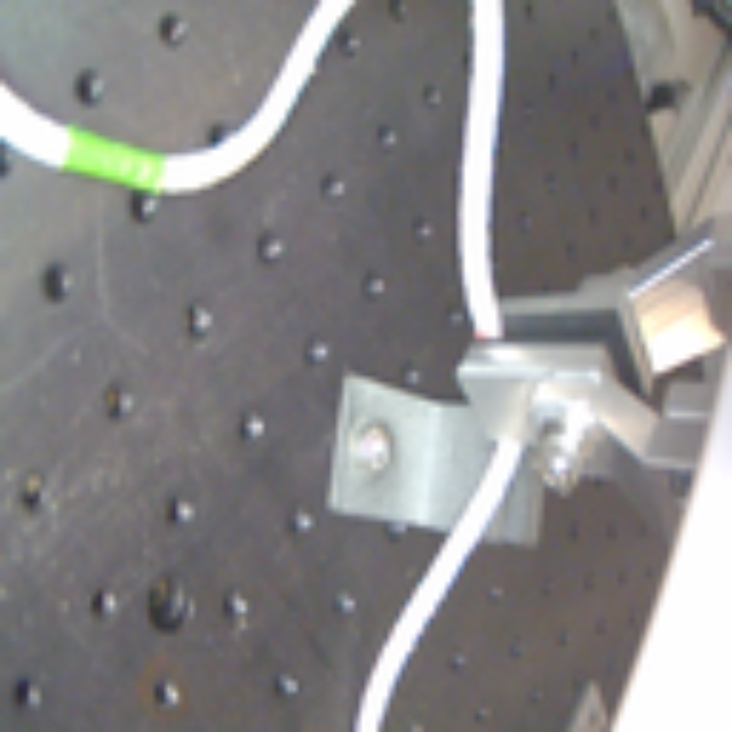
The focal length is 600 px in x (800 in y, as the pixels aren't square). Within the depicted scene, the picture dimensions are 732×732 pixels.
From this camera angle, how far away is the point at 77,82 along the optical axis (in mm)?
123

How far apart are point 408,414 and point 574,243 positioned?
0.110m

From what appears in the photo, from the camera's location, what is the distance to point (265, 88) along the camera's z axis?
151 millimetres

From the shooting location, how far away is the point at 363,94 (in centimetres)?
17.1

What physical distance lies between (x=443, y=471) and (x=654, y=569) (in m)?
0.189

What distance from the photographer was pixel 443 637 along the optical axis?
0.193 metres

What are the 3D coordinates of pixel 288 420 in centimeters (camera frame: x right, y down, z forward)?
(-1.9, 1.1, 15.6)

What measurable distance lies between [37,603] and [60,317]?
47mm

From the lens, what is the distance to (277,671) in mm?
153

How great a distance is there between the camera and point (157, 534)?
0.134 m

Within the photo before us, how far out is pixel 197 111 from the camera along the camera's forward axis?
0.140 metres

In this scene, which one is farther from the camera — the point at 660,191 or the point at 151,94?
the point at 660,191

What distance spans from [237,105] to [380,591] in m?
0.111

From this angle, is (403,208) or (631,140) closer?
(403,208)

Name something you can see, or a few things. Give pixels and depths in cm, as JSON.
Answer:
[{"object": "bracket", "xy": [431, 460], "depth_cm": 18.3}]

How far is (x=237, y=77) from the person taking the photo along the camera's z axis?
0.479 feet

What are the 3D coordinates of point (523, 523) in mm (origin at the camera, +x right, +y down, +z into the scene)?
(50, 37, 179)

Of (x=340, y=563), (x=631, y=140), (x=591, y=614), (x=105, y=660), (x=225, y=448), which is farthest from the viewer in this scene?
(x=631, y=140)
